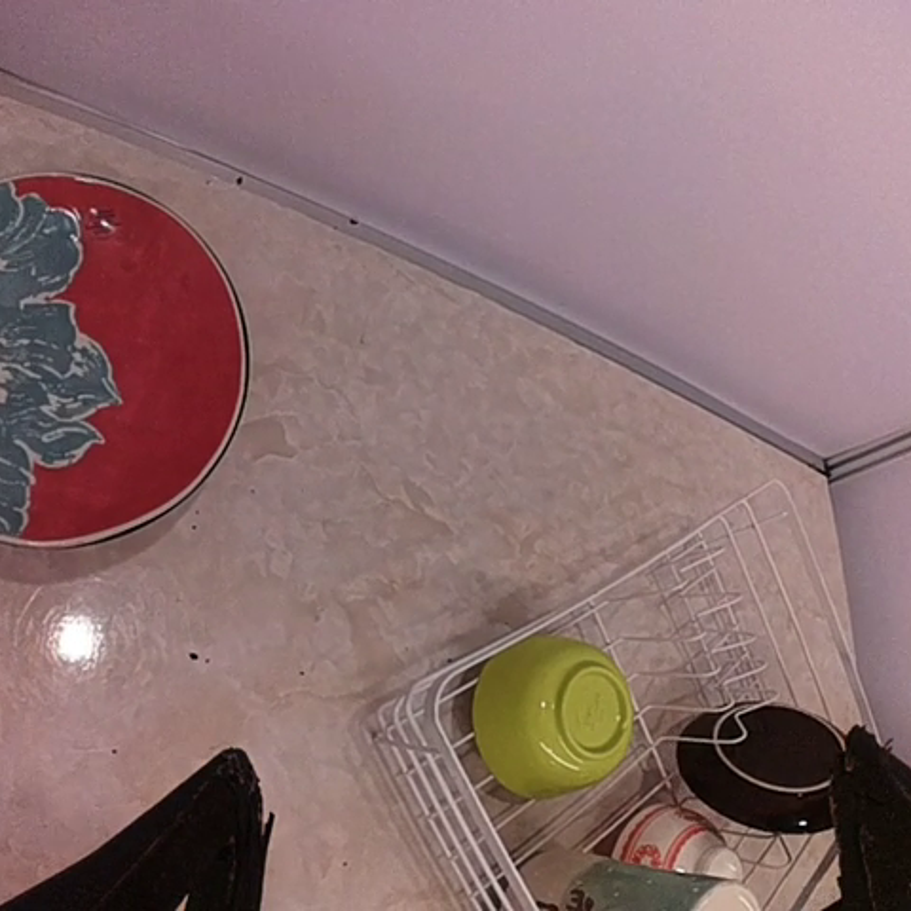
How much does the wrist need to advance for the fingertips to be even with the red plate seen at <90, 342>?
Answer: 23 centimetres
How far ahead of the fingertips is the black plate seen at <765, 782>, measured along the gripper's pointing direction?
Answer: 21 centimetres
Should the gripper go up or down in the onboard camera view so it's aimed squarely at the black plate seen at <765, 782>?
Answer: down
Suppose you drive the end effector forward by 50 centimetres. Would you still come up short of the green bowl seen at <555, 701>? True or false?
Answer: false
